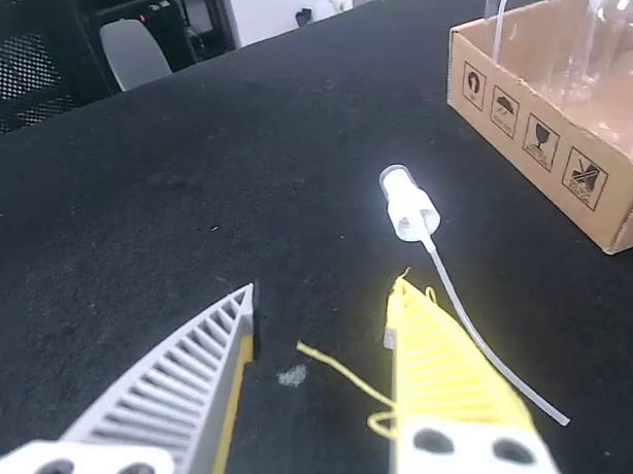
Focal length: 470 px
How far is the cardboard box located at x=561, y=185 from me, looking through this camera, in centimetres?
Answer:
~22.3 centimetres
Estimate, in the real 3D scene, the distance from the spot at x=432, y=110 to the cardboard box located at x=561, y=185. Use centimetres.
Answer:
~10.7 centimetres
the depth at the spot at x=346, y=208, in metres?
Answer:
~0.253 metres
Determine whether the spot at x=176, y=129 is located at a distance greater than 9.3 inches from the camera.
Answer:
Yes
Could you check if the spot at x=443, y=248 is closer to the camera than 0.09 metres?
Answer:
No
